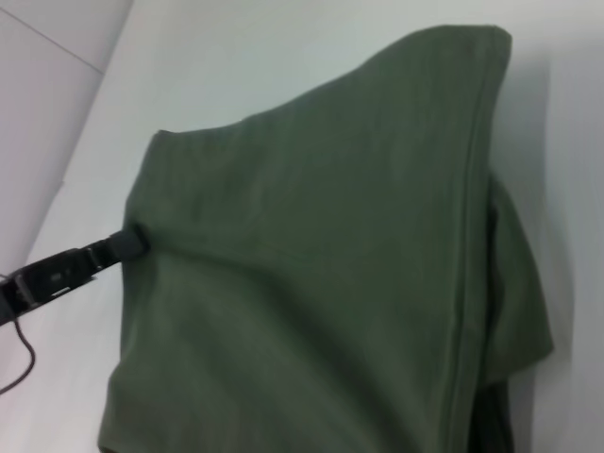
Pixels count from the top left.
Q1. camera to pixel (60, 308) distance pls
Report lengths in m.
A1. about 0.668 metres

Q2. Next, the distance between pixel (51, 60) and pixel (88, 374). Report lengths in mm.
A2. about 655 millimetres

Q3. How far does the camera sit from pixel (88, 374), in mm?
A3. about 534 millimetres

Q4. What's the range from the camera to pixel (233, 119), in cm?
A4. about 53.1 centimetres

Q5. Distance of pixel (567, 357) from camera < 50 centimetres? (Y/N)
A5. Y

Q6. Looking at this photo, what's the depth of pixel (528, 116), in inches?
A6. about 10.9 inches

